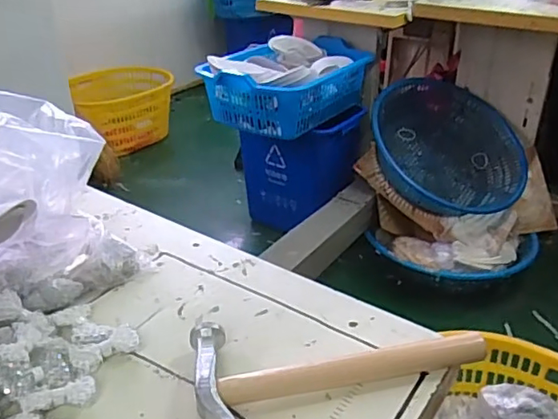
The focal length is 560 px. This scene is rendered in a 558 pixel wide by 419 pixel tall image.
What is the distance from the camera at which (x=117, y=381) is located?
17.94 inches

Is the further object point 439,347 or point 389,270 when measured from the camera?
point 389,270

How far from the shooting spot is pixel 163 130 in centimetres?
263.1

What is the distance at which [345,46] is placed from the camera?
1.836 meters

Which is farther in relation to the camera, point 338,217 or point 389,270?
point 389,270

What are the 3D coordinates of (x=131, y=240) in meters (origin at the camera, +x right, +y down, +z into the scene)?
(-0.166, 0.035, 0.630)

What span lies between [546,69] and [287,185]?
0.876 metres

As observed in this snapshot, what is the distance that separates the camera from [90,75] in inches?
104.55

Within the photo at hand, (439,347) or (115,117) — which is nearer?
(439,347)

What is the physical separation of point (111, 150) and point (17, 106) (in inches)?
72.93

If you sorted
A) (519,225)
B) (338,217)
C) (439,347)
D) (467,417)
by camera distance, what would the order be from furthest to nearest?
(519,225), (338,217), (467,417), (439,347)

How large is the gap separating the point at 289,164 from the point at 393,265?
1.515 feet

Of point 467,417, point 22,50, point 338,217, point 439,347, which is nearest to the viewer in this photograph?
point 439,347

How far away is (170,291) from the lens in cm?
55.5

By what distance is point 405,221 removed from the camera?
1.741m

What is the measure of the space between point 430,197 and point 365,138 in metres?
0.317

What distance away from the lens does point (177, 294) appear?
1.809 ft

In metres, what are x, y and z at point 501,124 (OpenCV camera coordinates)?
(0.727, -0.277, 1.829)

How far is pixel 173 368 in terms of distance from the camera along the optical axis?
468 mm

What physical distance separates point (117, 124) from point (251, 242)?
985 millimetres

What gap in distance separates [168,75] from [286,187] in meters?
1.111

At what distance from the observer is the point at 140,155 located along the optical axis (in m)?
2.529

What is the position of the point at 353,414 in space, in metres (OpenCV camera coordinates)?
(0.056, 0.156, 0.425)
